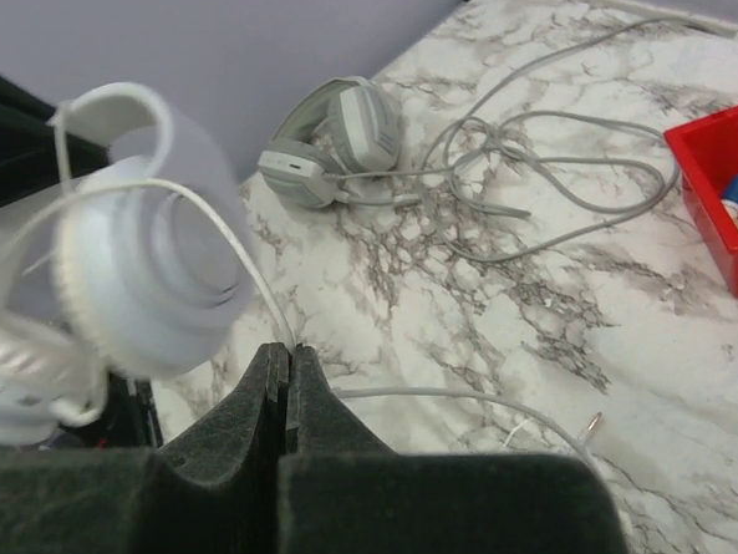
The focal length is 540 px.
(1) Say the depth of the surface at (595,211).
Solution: ~509 mm.
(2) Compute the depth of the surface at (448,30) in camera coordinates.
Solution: ~779 mm.
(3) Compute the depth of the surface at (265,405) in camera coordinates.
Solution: ~96 mm.
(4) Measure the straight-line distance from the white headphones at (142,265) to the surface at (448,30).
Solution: ~715 mm.
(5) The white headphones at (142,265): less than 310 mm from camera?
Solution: Yes.
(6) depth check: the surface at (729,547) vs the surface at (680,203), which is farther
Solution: The surface at (680,203).
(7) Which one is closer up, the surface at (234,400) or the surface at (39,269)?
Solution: The surface at (234,400).
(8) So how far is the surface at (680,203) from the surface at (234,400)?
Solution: ~481 mm.
